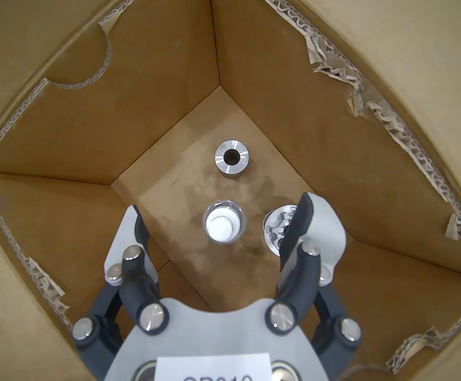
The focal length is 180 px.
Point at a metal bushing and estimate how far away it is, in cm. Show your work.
Position in the image: (231, 156)
Edge pixels: (219, 169), (244, 145)
Span in pixels = √((244 - 219)² + (169 - 145)²) = 35 px
Real span ≈ 4.0 cm
Depth = focal length · real span / span in pixels = 180 · 4.0 / 35 = 20.6 cm
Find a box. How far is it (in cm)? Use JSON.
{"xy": [95, 138], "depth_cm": 17.1}
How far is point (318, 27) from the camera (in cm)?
9.1
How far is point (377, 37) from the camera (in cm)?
8.4
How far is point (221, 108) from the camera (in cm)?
24.8
